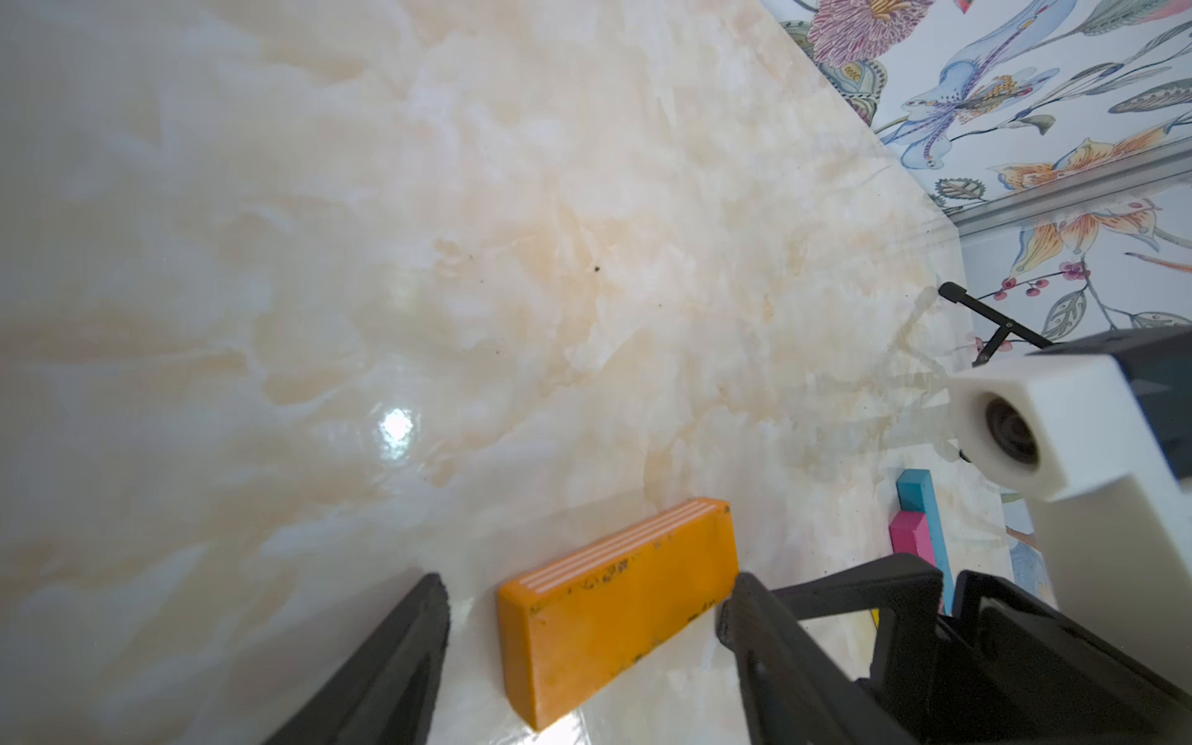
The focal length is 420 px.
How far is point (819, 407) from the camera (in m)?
0.238
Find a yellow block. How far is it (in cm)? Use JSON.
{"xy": [585, 614], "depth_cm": 10.6}
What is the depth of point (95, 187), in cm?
7.2
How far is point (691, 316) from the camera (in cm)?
17.4
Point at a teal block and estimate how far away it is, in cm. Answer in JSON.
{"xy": [916, 490], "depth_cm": 29.3}
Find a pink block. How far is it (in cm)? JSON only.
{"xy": [908, 529], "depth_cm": 27.3}
